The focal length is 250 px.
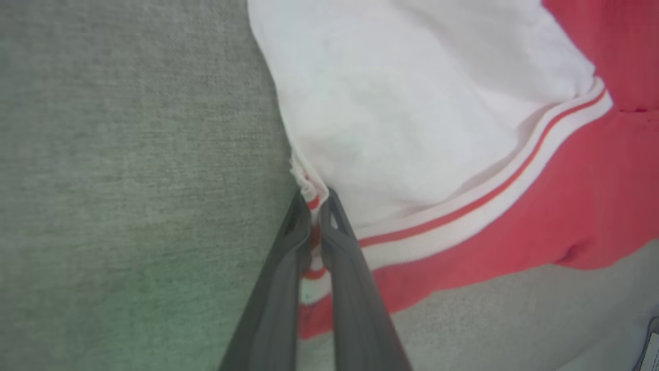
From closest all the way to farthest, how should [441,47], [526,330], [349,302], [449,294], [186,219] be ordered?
[349,302], [186,219], [441,47], [449,294], [526,330]

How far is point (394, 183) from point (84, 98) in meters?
0.109

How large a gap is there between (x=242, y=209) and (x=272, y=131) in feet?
0.099

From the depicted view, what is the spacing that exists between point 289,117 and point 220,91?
25 millimetres

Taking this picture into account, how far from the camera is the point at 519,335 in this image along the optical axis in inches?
6.09

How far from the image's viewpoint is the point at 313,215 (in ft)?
0.298

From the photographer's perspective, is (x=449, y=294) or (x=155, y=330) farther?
(x=449, y=294)

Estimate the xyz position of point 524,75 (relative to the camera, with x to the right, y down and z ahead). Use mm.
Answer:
(95, -49, 119)

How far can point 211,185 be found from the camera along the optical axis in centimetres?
8.6

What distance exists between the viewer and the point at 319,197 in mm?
94

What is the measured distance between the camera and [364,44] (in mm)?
95

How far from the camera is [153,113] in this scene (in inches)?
3.12

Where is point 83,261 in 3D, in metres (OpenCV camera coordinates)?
(-0.078, 0.027, 0.077)

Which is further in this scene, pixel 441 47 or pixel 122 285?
pixel 441 47

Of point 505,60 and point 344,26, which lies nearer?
point 344,26

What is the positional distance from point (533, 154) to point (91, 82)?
184mm

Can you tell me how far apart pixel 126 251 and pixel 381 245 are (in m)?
0.093

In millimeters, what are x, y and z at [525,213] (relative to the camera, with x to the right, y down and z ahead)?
(105, 20, 131)

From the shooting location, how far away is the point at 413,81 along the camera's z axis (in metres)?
0.102

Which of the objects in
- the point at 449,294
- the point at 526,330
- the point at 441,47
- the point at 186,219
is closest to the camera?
the point at 186,219

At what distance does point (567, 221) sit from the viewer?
0.145 metres

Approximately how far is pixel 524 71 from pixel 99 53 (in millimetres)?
171

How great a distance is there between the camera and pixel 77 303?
0.077 metres
